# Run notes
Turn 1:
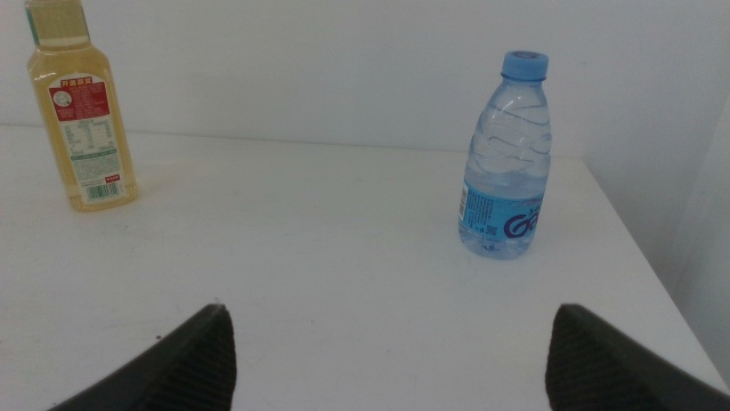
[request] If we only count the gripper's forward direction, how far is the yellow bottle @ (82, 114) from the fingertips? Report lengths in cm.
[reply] The yellow bottle @ (82, 114): 33.2 centimetres.
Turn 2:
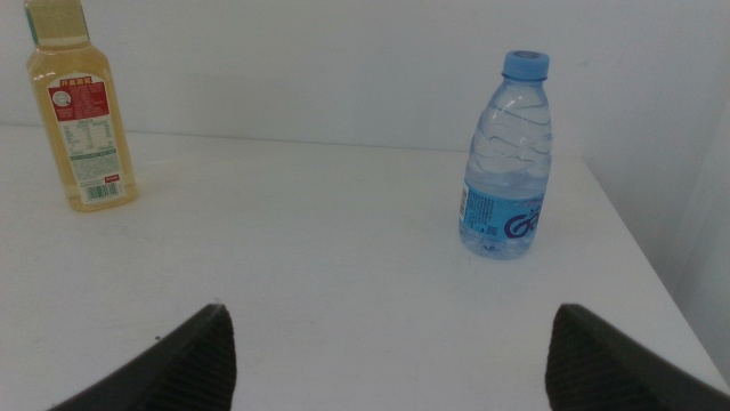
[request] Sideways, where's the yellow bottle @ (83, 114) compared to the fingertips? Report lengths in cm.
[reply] Roughly 24.3 centimetres to the left.
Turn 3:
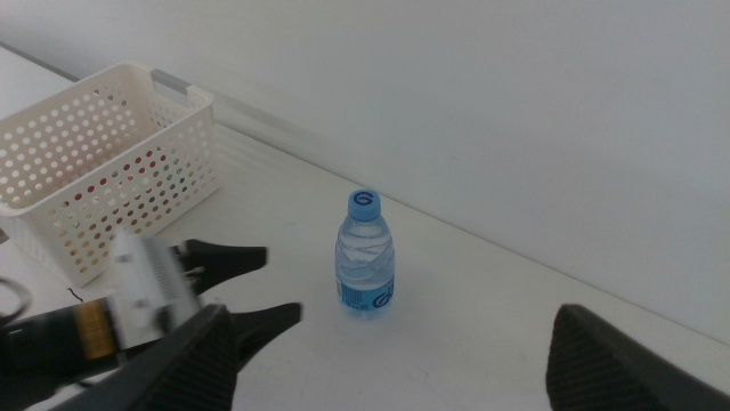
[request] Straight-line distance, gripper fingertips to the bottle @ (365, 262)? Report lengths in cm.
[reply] Close to 39.6 centimetres.
